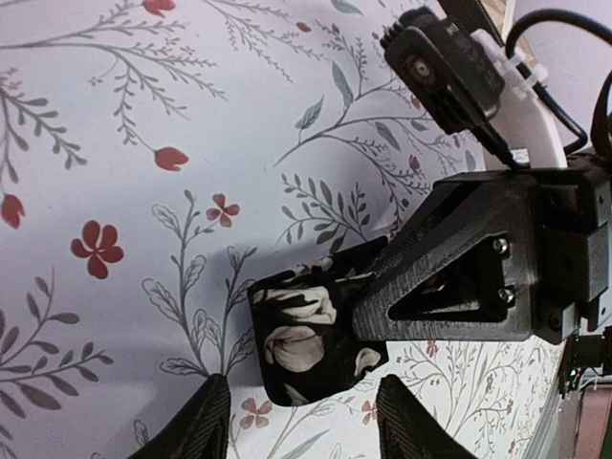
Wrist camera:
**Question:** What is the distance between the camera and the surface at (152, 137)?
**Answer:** 103 mm

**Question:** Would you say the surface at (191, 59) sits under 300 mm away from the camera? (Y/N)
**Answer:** Y

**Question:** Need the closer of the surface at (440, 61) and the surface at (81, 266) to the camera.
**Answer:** the surface at (81, 266)

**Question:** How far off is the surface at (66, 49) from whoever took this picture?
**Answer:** 86 mm

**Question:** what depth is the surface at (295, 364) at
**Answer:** 94 mm

